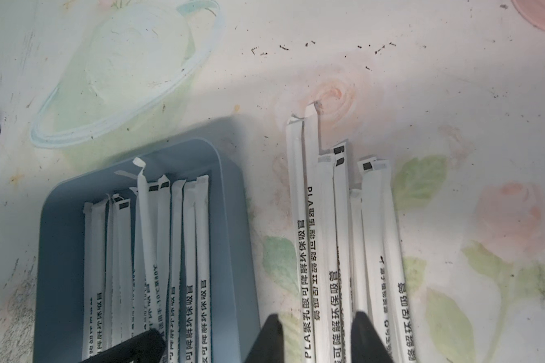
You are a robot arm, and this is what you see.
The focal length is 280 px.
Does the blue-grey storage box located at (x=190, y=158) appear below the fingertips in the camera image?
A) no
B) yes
A)
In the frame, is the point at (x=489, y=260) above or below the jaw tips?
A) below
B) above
B)
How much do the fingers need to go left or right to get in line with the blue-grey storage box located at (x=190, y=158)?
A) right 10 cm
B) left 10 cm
B)
